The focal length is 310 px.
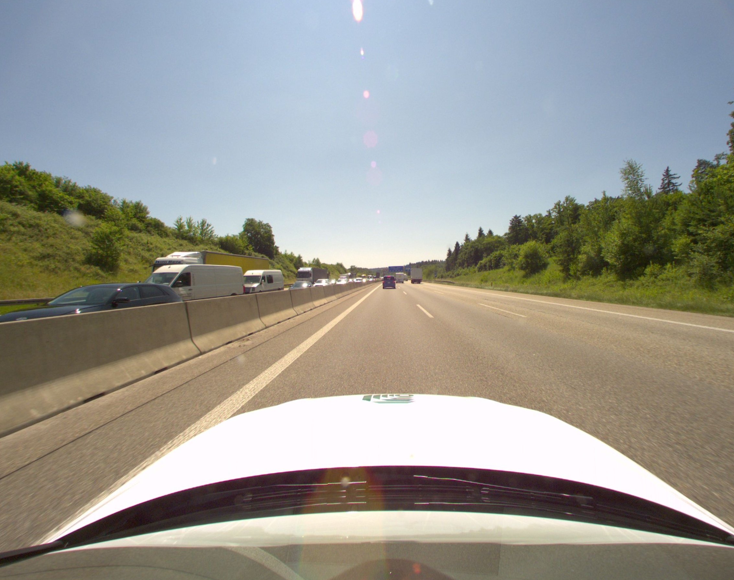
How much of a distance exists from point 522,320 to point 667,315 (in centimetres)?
558

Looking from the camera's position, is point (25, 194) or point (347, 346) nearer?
point (347, 346)

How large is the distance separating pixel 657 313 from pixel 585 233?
22.1 meters

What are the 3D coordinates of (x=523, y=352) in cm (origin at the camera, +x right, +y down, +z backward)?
(308, 121, -606)

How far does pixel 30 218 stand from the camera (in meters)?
31.3

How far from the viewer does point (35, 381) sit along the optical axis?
156 inches

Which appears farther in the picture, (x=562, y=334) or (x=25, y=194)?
(x=25, y=194)

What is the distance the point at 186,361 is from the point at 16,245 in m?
34.1

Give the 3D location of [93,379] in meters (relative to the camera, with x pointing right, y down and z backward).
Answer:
(-3.71, 1.19, -4.55)

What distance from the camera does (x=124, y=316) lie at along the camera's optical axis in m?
5.30

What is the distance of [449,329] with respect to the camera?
9.07 m

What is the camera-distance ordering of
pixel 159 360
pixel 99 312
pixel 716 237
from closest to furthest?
pixel 99 312 → pixel 159 360 → pixel 716 237

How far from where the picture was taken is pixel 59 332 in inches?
169

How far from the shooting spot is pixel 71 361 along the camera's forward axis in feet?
14.4

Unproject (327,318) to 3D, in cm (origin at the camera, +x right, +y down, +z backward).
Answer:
(-151, 106, -1236)

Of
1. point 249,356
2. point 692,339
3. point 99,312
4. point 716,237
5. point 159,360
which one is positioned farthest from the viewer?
point 716,237

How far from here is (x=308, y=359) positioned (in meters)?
6.02

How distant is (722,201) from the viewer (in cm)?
1535

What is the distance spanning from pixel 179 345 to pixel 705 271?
77.4ft

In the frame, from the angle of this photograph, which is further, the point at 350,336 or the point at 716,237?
the point at 716,237

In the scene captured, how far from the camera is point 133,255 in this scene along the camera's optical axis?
1560 inches

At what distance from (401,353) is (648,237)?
78.0ft

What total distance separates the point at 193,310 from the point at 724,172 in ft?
93.6
